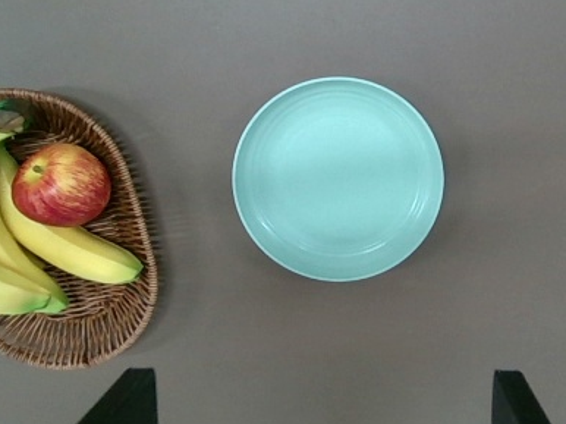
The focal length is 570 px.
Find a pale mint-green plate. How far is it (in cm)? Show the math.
Location: (336, 160)
Edge pixels: (233, 179), (443, 179)
Size in pixels = 443 - 233 = 210 px
Real size ≈ 19.7 cm
Distance = focal length × real size / size in pixels = 570 × 19.7 / 210 = 53.5 cm
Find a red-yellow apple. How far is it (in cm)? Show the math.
Location: (62, 182)
Edge pixels: (44, 223), (81, 148)
Size in pixels = √((81 - 44)² + (223 - 148)²) = 84 px
Real size ≈ 7.1 cm
Distance = focal length × real size / size in pixels = 570 × 7.1 / 84 = 48.2 cm
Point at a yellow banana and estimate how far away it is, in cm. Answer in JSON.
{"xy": [75, 250], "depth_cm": 51.8}
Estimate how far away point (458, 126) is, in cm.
54.8
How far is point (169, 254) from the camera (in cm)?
57.5
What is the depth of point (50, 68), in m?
0.532
